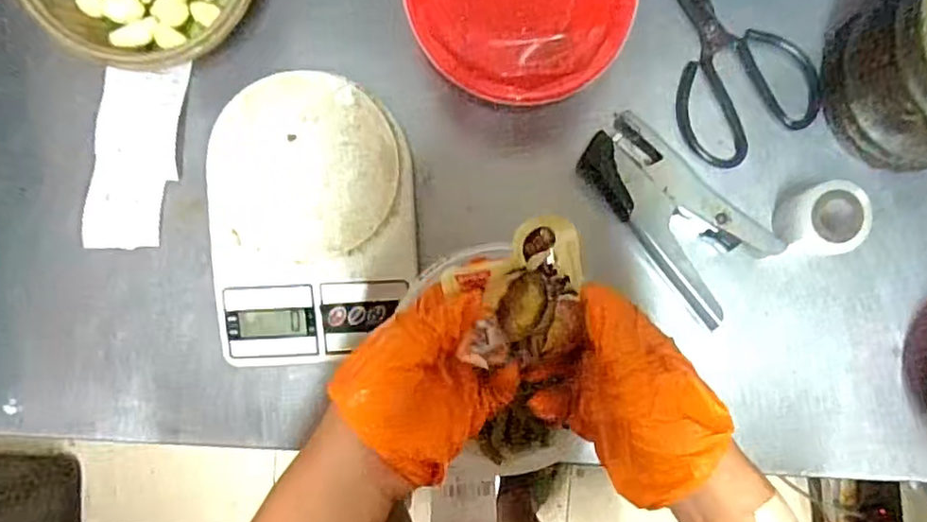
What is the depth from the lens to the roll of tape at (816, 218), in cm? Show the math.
Edge pixels: (772, 218), (872, 218)
Physical size across the line of sight ≈ 7.8 cm
Size in the image = 872 − 772 = 100 px
Focal length ≈ 650 px
Distance = focal length × physical size ÷ size in the image = 650 × 7.8 ÷ 100 = 50.7 cm
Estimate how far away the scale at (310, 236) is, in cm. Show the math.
Edge pixels: (310, 71), (310, 363)
Physical size across the line of sight ≈ 22.5 cm
Size in the image = 363 − 71 = 292 px
Distance = focal length × physical size ÷ size in the image = 650 × 22.5 ÷ 292 = 50.1 cm
